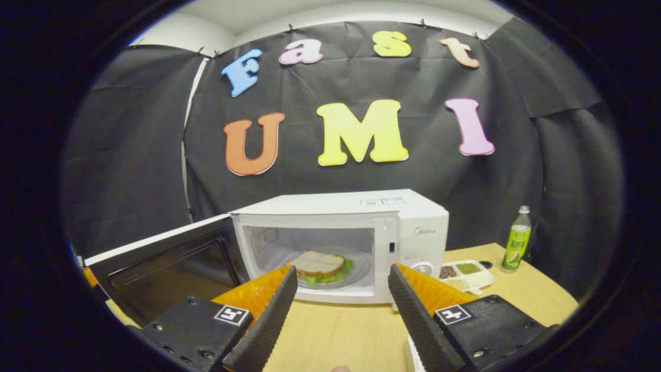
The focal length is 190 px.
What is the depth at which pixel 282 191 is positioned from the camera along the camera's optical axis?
2.440 ft

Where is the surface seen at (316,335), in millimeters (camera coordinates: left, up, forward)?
(29, -318, 247)

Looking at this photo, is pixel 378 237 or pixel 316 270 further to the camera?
pixel 316 270

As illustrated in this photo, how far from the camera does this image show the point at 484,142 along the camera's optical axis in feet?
1.860

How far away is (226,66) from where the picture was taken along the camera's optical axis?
2.460 ft

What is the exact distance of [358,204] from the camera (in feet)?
1.251

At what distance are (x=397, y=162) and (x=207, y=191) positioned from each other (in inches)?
33.97

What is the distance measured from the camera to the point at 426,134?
25.35 inches

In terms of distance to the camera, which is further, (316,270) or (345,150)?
(345,150)

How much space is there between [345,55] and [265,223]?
879 mm

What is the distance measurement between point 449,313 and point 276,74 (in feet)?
3.305

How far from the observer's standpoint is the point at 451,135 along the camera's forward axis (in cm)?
61.4

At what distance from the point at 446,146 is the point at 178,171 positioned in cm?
124.7

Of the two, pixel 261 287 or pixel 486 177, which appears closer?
pixel 261 287

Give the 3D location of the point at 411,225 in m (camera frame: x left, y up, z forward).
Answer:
(-0.122, -0.067, 0.262)

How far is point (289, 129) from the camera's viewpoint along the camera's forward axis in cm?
73.5

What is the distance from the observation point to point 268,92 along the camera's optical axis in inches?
29.11

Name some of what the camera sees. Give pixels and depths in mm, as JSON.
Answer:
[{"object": "microwave", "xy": [341, 243], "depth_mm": 620}]
